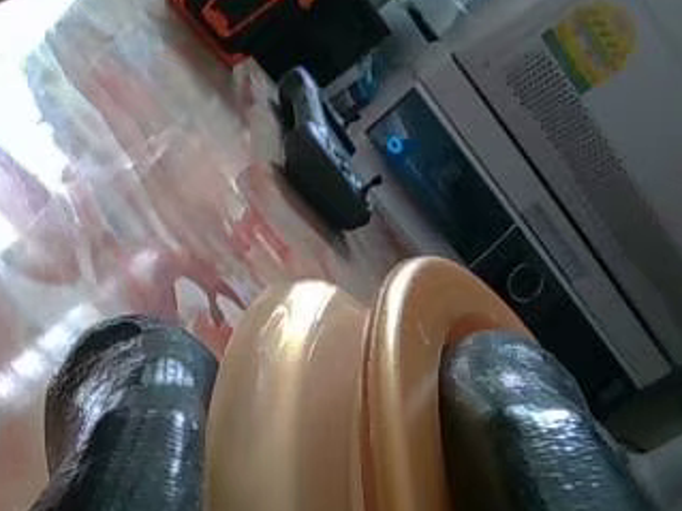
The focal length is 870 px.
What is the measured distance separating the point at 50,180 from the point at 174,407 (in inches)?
10.76

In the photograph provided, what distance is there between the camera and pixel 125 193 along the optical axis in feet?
1.255

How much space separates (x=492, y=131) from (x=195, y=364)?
3.120 feet

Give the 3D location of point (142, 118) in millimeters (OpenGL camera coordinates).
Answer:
(-106, 72, -460)

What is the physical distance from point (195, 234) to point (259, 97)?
1.136 ft

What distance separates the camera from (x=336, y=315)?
0.310 ft

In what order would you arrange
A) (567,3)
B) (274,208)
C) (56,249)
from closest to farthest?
(56,249) < (274,208) < (567,3)

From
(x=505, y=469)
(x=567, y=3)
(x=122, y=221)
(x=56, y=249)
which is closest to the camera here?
(x=505, y=469)

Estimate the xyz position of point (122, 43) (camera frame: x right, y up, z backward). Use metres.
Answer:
(-0.129, 0.124, -0.514)

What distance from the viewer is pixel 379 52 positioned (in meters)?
1.147

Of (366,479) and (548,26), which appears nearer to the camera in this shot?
(366,479)

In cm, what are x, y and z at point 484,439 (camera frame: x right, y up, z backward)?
(1.2, -1.6, -7.5)

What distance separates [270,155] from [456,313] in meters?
0.557

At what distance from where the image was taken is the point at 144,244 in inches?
14.44

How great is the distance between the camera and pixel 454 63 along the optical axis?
989 millimetres

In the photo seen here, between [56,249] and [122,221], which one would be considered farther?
[122,221]

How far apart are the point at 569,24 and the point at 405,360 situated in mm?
959

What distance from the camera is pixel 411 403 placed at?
0.264ft

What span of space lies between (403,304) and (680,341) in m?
1.126

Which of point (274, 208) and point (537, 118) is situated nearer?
point (274, 208)

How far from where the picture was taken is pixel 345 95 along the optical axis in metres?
1.074

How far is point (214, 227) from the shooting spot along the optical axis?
449mm

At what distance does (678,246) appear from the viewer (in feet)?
3.538
